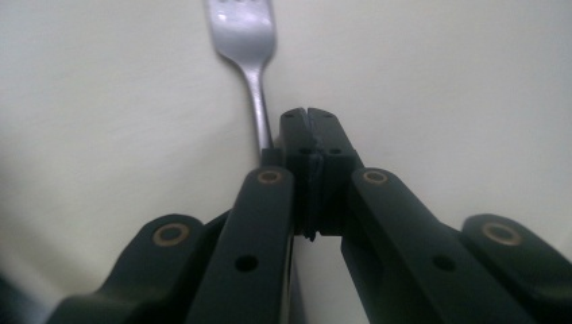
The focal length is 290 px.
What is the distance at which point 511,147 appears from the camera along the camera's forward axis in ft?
0.44

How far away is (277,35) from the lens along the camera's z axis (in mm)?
111

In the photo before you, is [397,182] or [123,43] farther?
[123,43]

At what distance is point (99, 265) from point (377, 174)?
0.302 ft

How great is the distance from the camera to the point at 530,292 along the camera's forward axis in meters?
0.05

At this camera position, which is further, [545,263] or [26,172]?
[26,172]

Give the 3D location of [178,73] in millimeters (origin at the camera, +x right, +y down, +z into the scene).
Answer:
(-38, -31, 103)

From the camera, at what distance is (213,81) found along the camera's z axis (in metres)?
0.11

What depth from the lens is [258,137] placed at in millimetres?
108

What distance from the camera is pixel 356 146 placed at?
115mm

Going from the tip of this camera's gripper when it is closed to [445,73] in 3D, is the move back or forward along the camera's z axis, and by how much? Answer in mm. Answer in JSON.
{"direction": "forward", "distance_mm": 18}

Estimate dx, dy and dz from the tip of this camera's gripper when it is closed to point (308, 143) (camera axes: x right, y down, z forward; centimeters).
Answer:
(0.2, -0.1, -2.1)

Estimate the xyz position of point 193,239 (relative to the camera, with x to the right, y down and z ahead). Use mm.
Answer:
(-20, 17, 63)

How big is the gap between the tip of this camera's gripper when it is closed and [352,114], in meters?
0.03

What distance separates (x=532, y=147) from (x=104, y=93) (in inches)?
7.13

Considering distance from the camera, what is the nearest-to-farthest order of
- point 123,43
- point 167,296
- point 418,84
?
point 167,296 → point 123,43 → point 418,84

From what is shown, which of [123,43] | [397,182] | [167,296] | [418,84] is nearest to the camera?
[167,296]

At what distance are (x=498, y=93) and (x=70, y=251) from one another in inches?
7.11

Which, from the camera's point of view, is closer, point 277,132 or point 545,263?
point 545,263

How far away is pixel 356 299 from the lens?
11.5 cm

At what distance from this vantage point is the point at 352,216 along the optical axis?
80mm

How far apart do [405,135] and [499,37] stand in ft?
0.23

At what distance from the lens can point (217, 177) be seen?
0.345 feet

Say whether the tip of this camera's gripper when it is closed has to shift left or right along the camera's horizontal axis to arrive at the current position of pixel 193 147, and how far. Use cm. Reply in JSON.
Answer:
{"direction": "left", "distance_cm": 3.8}

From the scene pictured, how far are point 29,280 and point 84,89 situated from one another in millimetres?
62

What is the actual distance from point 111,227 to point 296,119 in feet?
0.23

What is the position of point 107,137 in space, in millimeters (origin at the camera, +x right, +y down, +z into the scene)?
(-60, -9, 98)
